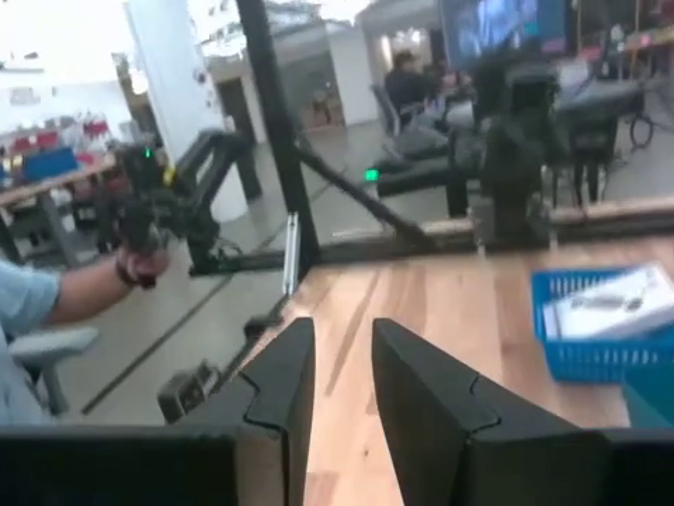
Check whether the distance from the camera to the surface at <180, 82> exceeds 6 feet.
Yes
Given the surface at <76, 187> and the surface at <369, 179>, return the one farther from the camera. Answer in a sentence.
Between the surface at <369, 179> and the surface at <76, 187>, the one that lies farther from the camera is the surface at <76, 187>.
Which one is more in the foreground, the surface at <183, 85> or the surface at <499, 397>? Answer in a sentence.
Of the surface at <183, 85> and the surface at <499, 397>, the lower depth value goes to the surface at <499, 397>.
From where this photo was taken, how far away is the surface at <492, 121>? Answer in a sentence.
Along the camera's viewing axis, the surface at <492, 121> is 1.9 feet out.
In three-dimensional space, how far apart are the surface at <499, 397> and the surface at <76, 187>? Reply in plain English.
Straight-line distance, the surface at <499, 397> to the surface at <76, 187>: 12.7 feet.
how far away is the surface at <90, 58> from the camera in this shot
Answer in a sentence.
The surface at <90, 58> is at a depth of 13.3 feet.
